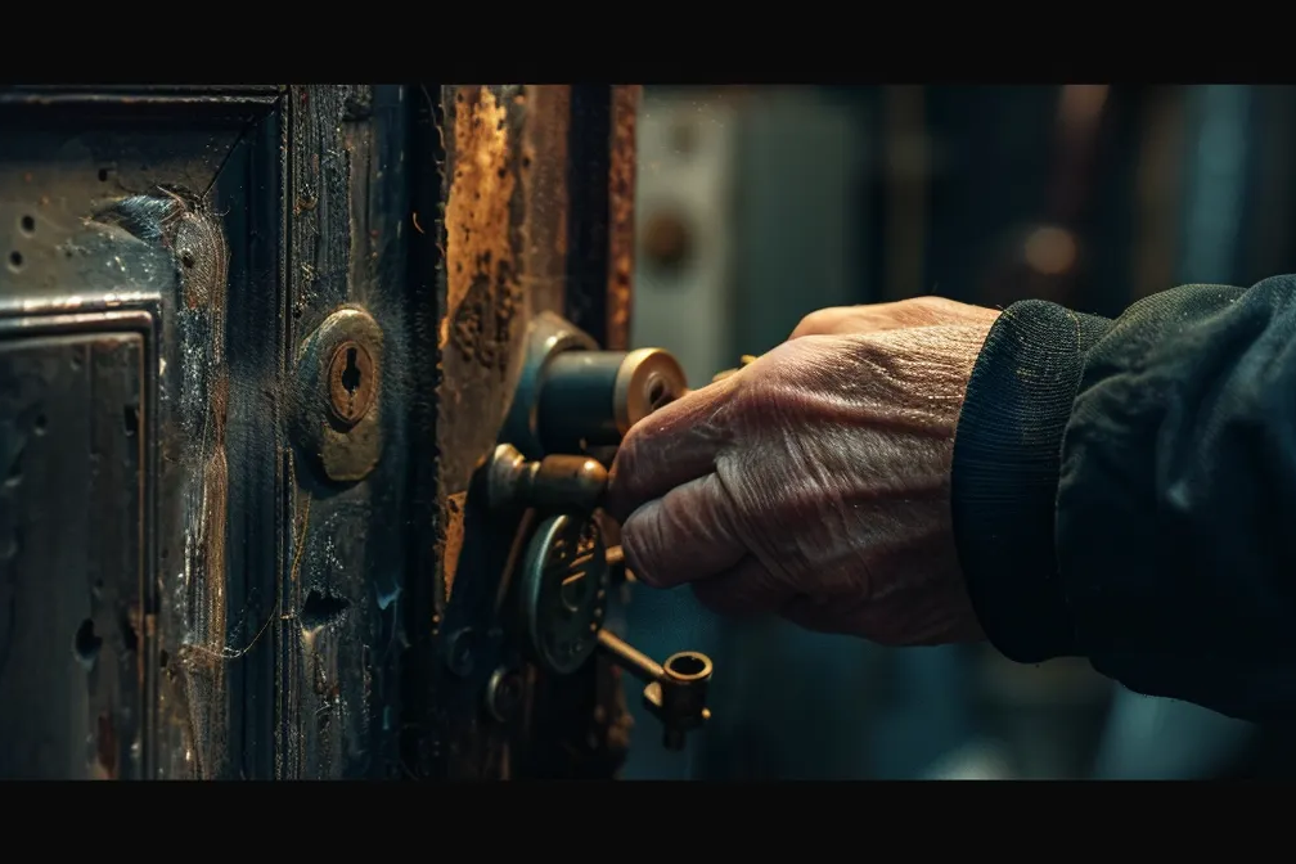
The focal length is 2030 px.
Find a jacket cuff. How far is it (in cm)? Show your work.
Pixel: (1018, 476)
Opposite edges: (1009, 655), (1027, 300)
Apparent size = √((1027 − 1009)² + (655 − 300)²) = 355 px
Real size ≈ 9.7 cm
Distance from the camera = focal length × real size ÷ apparent size = 2030 × 9.7 ÷ 355 = 55.5 cm
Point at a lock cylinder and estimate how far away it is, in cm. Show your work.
Pixel: (583, 390)
Opposite edges: (509, 406), (683, 369)
Apparent size = √((683 − 509)² + (406 − 369)²) = 178 px
Real size ≈ 5.4 cm
Distance from the camera = focal length × real size ÷ apparent size = 2030 × 5.4 ÷ 178 = 61.6 cm
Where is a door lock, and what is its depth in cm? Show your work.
Pixel: (572, 505)
Opposite edges: (553, 316), (673, 750)
Apparent size = √((673 − 553)² + (750 − 316)²) = 450 px
Real size ≈ 13.6 cm
Distance from the camera = focal length × real size ÷ apparent size = 2030 × 13.6 ÷ 450 = 61.4 cm
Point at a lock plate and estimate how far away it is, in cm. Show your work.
Pixel: (562, 593)
Opposite edges: (556, 674), (570, 514)
Apparent size = √((570 − 556)² + (674 − 514)²) = 161 px
Real size ≈ 4.9 cm
Distance from the camera = focal length × real size ÷ apparent size = 2030 × 4.9 ÷ 161 = 61.8 cm
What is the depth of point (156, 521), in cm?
48.6
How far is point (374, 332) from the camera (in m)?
0.551
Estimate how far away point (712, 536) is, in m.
0.591
